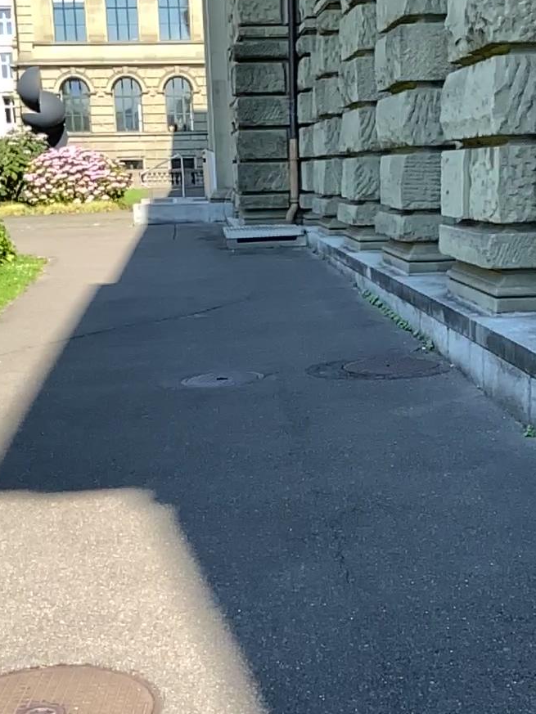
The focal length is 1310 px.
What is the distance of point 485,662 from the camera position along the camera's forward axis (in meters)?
3.70

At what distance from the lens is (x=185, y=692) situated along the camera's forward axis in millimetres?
3654

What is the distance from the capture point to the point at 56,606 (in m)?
4.49

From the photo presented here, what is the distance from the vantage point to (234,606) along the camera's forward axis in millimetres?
4316
